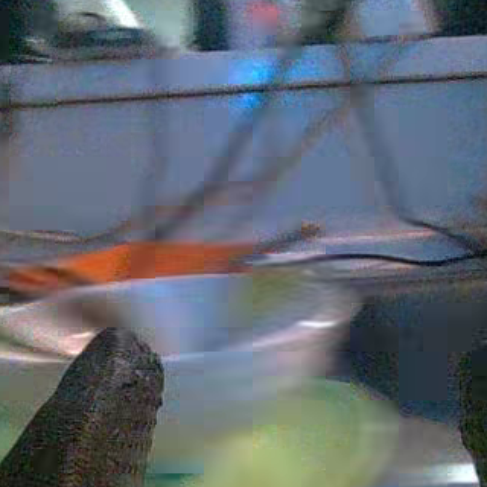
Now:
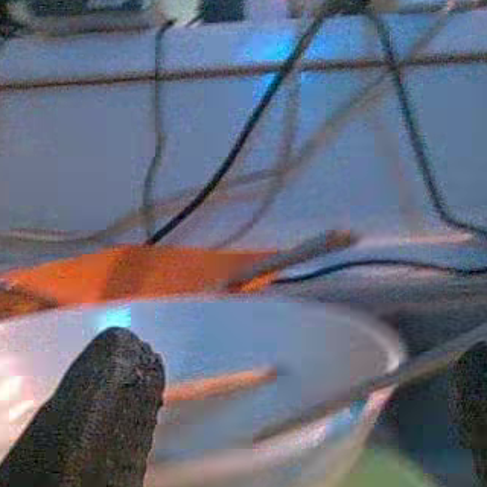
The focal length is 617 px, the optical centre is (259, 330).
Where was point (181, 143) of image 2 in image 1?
[177, 154]
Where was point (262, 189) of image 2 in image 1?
[248, 191]
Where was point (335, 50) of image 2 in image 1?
[309, 73]
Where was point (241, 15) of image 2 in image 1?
[227, 45]
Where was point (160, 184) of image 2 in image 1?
[159, 188]
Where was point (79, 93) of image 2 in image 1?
[88, 111]
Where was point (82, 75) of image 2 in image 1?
[91, 95]
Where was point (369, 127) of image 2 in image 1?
[340, 138]
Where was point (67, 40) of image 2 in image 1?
[78, 65]
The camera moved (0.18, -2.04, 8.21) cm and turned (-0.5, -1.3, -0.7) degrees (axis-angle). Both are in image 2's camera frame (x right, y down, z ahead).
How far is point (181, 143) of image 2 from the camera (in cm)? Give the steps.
Match in image 1: (177, 154)
Lens distortion: small
Without the rotation = (177, 154) rotated by (0.5, 1.3, 0.7) degrees = (193, 148)
Parallax in x = 193 − 181 = 12 px
Pixels from centre = 193 − 259 = -66 px
Depth = (focal length × move right − pixels from centre × move ahead) ÷ parallax = (617 × 0.18 − (-66) × 8.21) ÷ 12 = (111.06 − (-541.86)) ÷ 12 = 652.92 ÷ 12 = 54.4 cm
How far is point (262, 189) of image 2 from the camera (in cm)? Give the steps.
Match in image 1: (248, 191)
Lens distortion: small
Without the rotation = (248, 191) rotated by (0.5, 1.3, 0.7) degrees = (264, 185)
Parallax in y = 185 − 189 = -4 px, too small to triangulate
Depth by eye ≈ 56.1 cm
